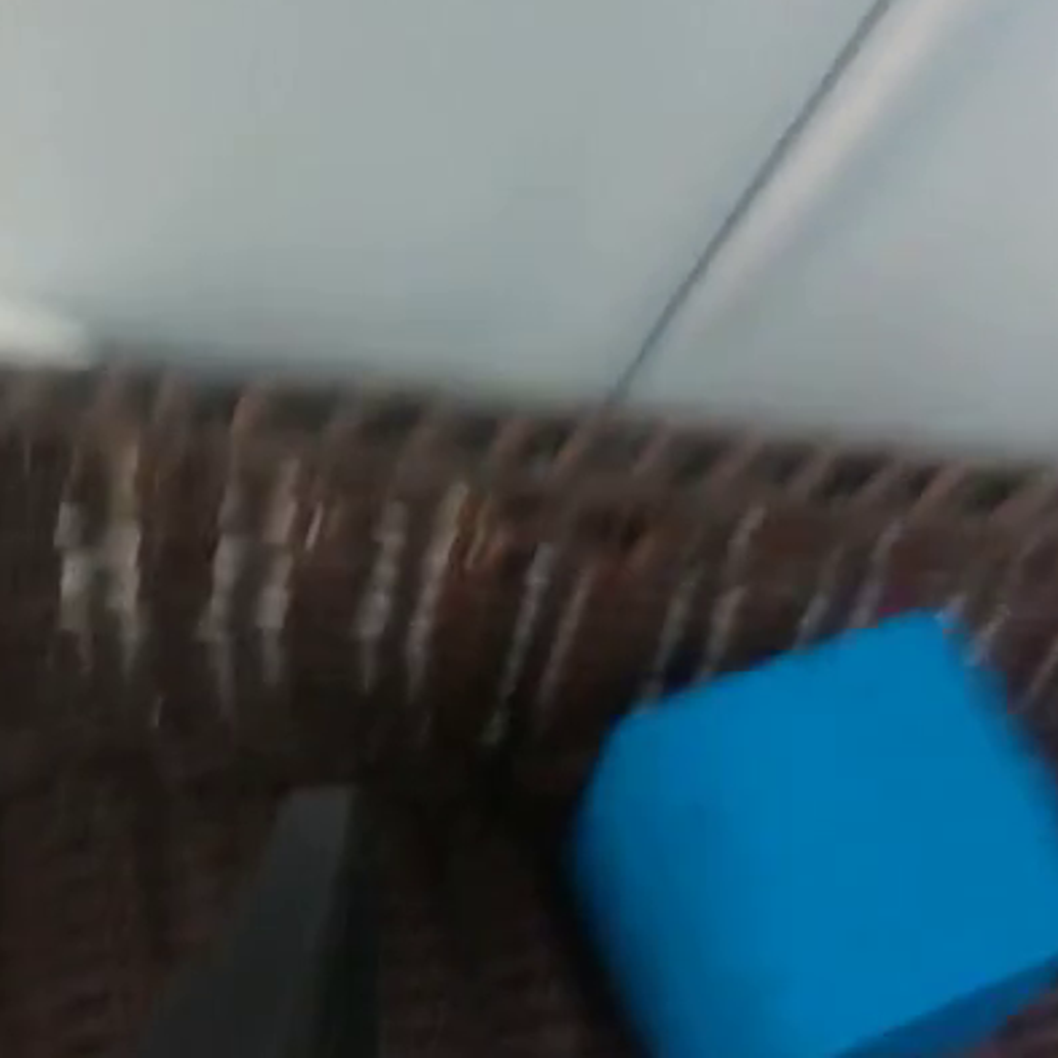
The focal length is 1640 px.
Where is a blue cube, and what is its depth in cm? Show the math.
Pixel: (825, 849)
Edges: (607, 965), (1047, 770)
Apparent span = sqrt((1047 - 607)^2 + (965 - 770)^2) = 481 px
Actual span: about 6.8 cm
Depth = focal length * actual span / apparent span = 1640 * 6.8 / 481 = 23.2 cm
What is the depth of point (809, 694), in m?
0.226
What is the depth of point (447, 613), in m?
0.242
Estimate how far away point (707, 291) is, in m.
0.330
